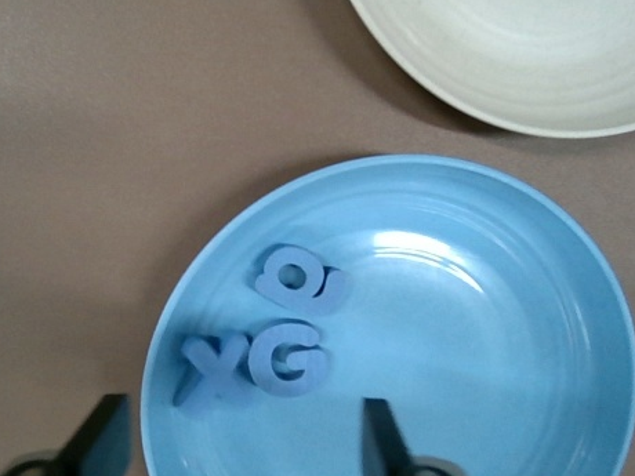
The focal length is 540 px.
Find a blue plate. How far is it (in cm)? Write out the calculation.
Pixel: (496, 351)
Edge pixels: (142, 389), (629, 314)
Size in pixels = √((629 − 142)² + (389 − 314)²) = 493 px
Actual size ≈ 18.7 cm
Depth = focal length × actual size ÷ size in pixels = 540 × 18.7 ÷ 493 = 20.5 cm
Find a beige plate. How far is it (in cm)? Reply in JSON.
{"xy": [537, 6], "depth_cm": 20.9}
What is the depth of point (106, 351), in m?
0.22
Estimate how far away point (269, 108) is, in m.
0.21
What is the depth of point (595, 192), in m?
0.23
